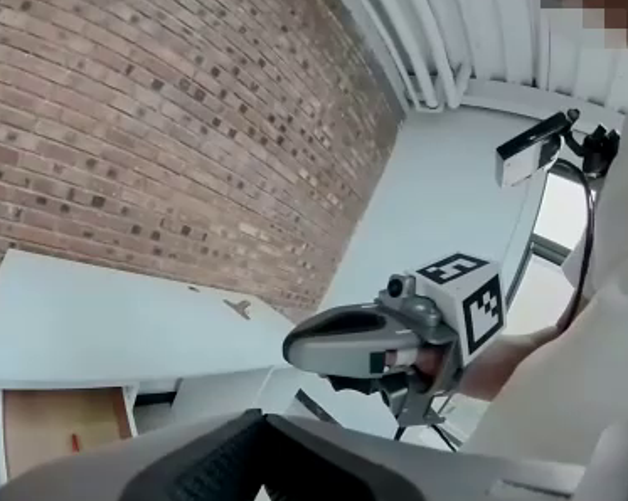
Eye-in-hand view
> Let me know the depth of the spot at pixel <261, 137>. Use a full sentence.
The spot at pixel <261, 137> is at a depth of 116.6 centimeters.
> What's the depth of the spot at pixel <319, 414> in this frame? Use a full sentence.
The camera is separated from the spot at pixel <319, 414> by 177.2 centimeters.
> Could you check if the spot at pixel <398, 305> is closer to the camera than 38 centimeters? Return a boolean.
True
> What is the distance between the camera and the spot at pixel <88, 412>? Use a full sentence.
The spot at pixel <88, 412> is at a depth of 38.4 centimeters.
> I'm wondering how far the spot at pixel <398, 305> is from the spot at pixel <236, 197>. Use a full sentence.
Measured in 3D, the distance from the spot at pixel <236, 197> to the spot at pixel <398, 305> is 107.1 centimeters.
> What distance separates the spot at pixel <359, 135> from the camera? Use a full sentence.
The z-distance from the camera to the spot at pixel <359, 135> is 173.9 centimeters.
